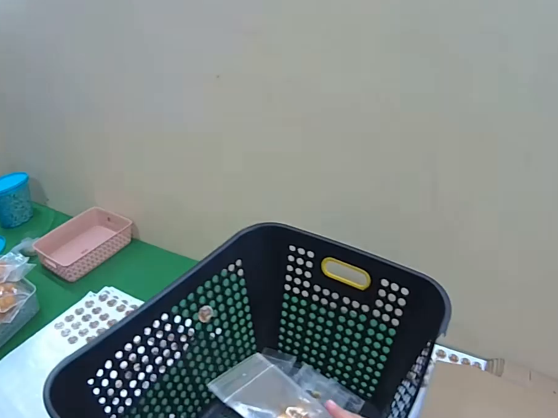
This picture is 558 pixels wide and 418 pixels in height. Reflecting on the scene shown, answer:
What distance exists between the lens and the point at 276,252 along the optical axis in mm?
786

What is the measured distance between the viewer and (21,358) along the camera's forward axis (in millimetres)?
797

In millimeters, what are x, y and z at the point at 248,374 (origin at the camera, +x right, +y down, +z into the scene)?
(-29, 158, 336)

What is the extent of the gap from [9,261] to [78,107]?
2.966 feet

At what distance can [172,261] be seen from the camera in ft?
4.11

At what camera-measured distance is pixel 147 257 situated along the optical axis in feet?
4.13

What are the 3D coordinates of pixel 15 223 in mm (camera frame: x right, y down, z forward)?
(-1195, 18, 1419)

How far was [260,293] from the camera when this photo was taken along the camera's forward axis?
81.6 centimetres

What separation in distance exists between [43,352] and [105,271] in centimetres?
40.8

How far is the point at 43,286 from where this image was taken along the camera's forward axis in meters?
1.07

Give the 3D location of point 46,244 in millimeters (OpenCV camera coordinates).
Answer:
(-845, 98, 1182)

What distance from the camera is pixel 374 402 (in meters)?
0.74

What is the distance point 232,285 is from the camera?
2.492 feet

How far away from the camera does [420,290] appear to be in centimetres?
62.9
